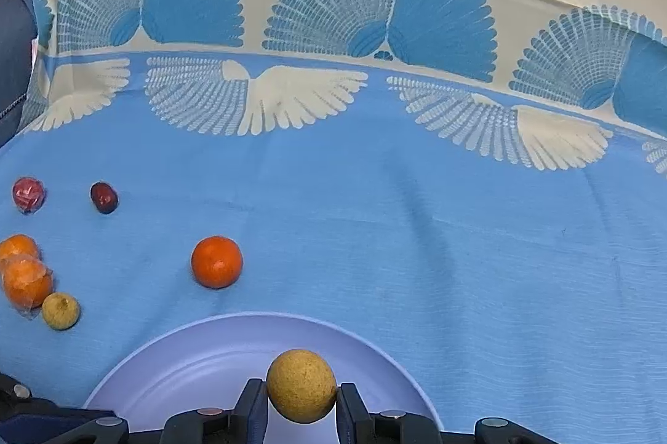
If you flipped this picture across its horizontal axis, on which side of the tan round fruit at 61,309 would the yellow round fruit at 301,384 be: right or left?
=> right
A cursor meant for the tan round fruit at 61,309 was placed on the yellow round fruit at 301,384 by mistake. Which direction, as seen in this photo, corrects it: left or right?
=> left
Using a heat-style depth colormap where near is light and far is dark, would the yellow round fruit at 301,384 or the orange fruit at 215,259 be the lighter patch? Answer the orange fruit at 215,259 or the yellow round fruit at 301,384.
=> the yellow round fruit
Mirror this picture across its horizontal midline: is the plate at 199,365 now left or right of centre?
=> left
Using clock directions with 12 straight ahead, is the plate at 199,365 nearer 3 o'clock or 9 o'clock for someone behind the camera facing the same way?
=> 9 o'clock
